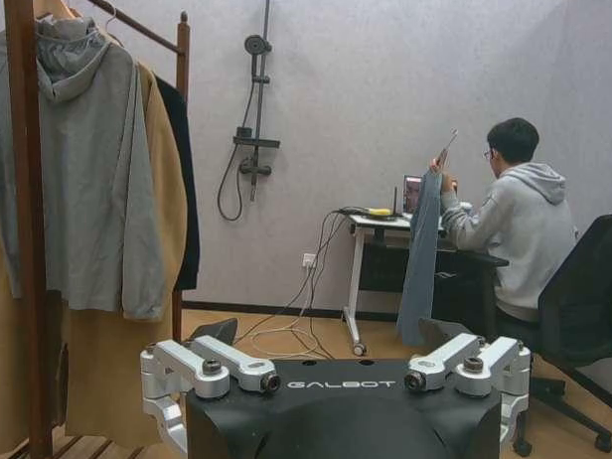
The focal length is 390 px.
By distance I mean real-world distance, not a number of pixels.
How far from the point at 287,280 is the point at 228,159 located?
86.9 cm

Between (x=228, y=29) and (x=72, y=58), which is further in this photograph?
(x=228, y=29)

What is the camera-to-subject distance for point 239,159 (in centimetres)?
244.2

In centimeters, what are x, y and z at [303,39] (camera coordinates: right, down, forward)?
(-1.5, -113.7, 234.8)

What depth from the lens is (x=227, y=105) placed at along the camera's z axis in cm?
238.6

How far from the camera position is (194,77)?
234.4 centimetres

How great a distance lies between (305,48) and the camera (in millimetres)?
2357

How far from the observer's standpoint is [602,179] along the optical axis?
6.643 feet

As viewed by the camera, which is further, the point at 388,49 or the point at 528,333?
the point at 388,49

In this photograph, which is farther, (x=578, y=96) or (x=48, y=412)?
(x=578, y=96)

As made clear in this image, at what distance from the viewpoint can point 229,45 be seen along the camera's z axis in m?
2.329

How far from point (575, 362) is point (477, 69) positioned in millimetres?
1806

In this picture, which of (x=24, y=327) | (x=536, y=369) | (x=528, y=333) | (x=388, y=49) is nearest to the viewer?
(x=24, y=327)

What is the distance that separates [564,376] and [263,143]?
6.981ft

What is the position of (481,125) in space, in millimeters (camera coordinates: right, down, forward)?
(1122, -664, 2496)

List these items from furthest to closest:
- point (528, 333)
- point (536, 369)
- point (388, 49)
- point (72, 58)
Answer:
point (388, 49) → point (536, 369) → point (528, 333) → point (72, 58)

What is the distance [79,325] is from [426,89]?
2.244 metres

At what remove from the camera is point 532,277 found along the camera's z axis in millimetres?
1521

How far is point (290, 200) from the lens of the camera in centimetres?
250.8

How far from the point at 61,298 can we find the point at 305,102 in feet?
5.802

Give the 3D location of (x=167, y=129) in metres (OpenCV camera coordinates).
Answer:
(-0.362, -0.261, 1.026)

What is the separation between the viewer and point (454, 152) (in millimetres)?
2481

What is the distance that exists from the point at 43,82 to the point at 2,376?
0.767 meters
